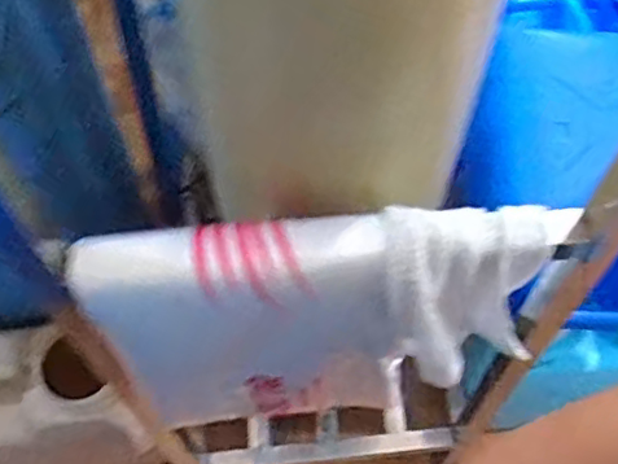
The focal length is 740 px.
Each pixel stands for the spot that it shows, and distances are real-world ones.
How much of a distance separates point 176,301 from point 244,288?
0.175ft

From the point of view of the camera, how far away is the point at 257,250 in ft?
1.81

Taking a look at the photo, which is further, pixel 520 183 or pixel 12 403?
pixel 12 403

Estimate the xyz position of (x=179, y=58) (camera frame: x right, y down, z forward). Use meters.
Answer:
(-0.179, -0.239, 1.022)

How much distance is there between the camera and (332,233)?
0.55 m

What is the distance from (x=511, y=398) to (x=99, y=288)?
79.2 centimetres

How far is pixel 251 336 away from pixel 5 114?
0.46m

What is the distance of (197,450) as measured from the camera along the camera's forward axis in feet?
3.93

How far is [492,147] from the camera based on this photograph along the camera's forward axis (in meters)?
0.95

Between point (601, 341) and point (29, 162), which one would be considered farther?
point (601, 341)

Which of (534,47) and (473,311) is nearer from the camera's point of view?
(473,311)

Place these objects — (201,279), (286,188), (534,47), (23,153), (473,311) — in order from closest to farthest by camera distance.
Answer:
(201,279), (473,311), (286,188), (23,153), (534,47)

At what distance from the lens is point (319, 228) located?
0.55 metres

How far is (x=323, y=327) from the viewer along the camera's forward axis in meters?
0.59

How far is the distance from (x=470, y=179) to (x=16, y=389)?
70.2cm

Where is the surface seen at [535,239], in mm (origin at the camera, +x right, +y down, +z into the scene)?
(174, 5, 561)

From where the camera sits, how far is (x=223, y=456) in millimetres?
1204

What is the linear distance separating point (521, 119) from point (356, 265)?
50.3 cm

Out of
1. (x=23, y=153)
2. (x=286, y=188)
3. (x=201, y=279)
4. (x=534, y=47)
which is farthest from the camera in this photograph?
(x=534, y=47)

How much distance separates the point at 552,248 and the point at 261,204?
0.29 meters

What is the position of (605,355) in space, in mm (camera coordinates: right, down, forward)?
(435, 181, 1073)

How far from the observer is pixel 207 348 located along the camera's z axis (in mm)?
618

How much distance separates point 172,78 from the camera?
41.19 inches
